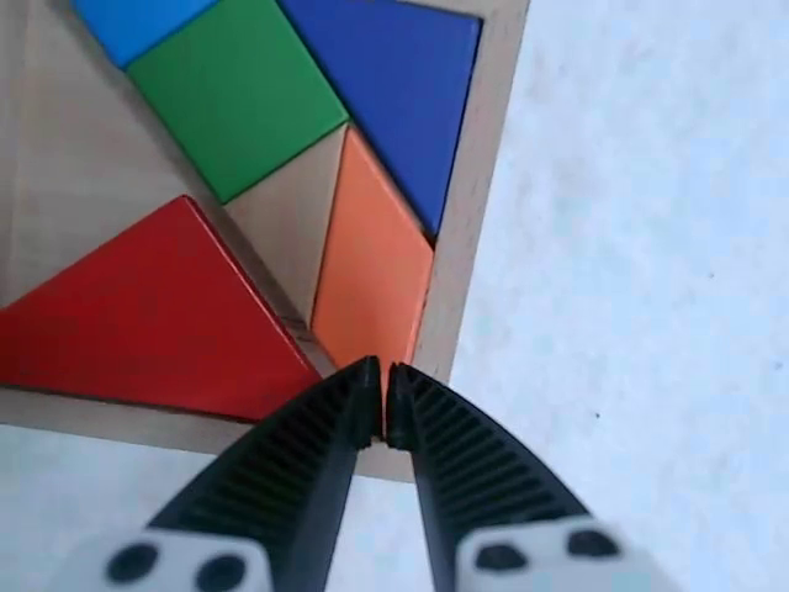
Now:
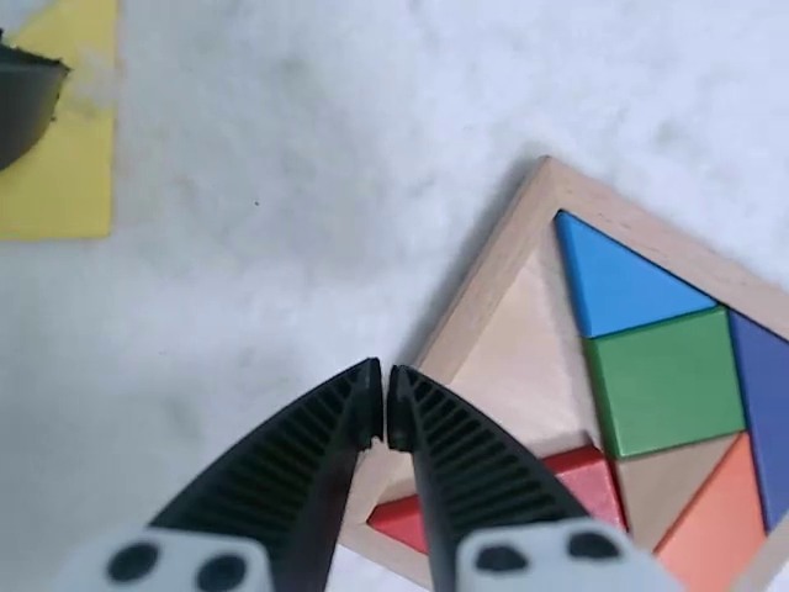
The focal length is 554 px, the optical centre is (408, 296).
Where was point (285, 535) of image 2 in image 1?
on the gripper
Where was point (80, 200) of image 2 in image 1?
out of view
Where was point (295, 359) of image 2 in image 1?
out of view
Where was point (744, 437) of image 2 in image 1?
[351, 128]
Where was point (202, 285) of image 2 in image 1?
out of view
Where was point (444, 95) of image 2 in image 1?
out of view
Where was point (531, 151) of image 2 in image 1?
out of view
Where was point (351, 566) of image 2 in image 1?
[16, 447]
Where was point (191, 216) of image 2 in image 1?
out of view
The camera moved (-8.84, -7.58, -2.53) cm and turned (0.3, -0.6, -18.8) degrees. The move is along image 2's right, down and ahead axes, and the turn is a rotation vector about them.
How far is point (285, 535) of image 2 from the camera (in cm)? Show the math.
Match in image 1: it moves with the camera, so can't triangulate
Depth ≈ 8.0 cm
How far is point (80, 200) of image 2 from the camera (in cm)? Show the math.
Match in image 1: out of view, so can't triangulate
Depth ≈ 14.9 cm
